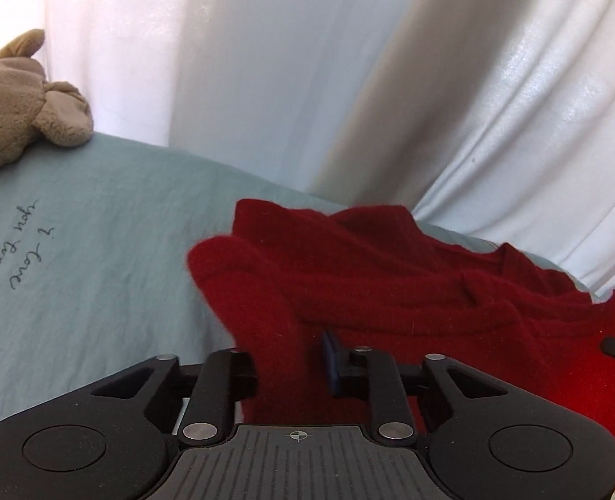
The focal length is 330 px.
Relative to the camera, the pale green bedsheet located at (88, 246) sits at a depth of 20.6 centimetres.
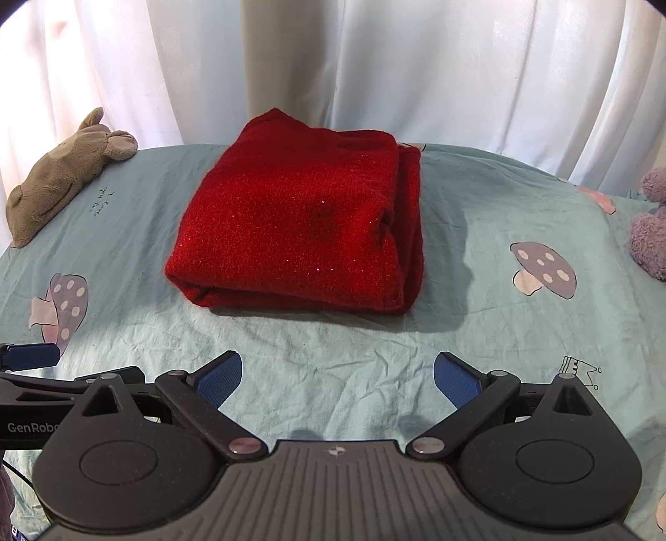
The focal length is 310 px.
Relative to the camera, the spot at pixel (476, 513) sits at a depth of 3.7 centimetres.
